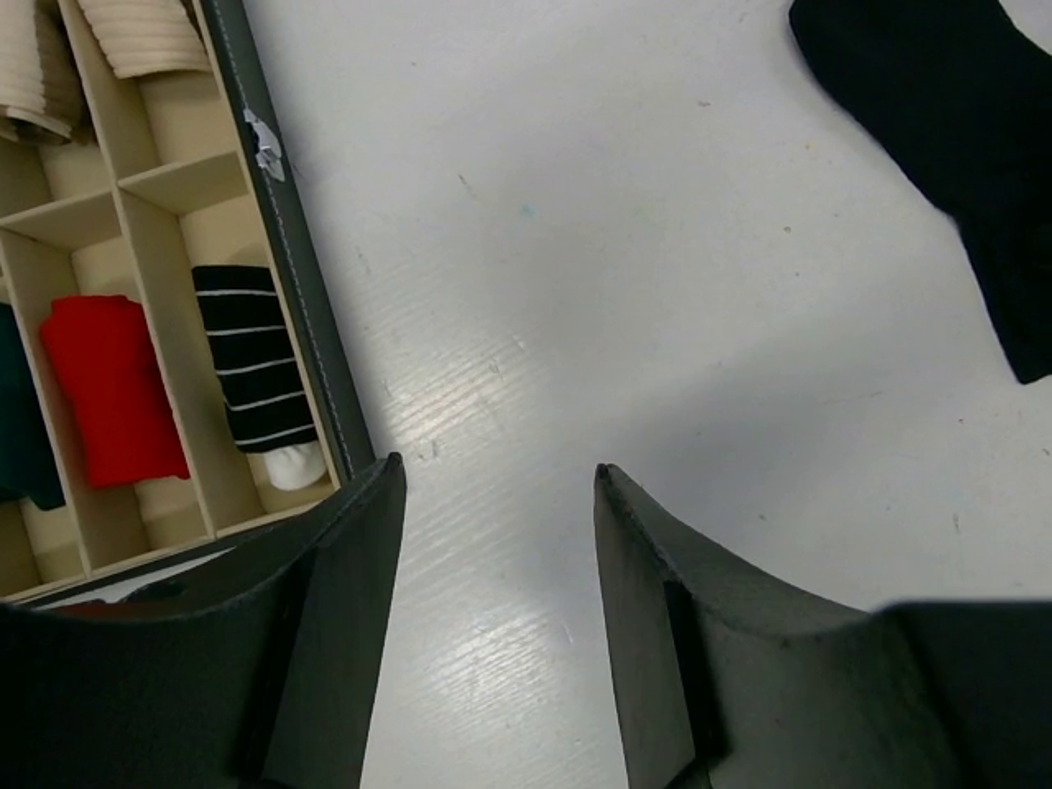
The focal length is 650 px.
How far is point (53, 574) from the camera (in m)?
0.32
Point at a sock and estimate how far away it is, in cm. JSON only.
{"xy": [941, 78], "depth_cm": 31.3}
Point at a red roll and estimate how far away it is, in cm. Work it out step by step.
Pixel: (96, 336)
Opposite edges: (84, 297), (136, 480)
Size in pixels = sqrt((136 - 84)^2 + (480 - 297)^2) = 190 px
Real size: about 8.6 cm
Depth = focal length * real size / size in pixels = 650 * 8.6 / 190 = 29.4 cm
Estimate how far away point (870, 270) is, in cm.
31.6
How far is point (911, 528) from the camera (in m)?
0.31
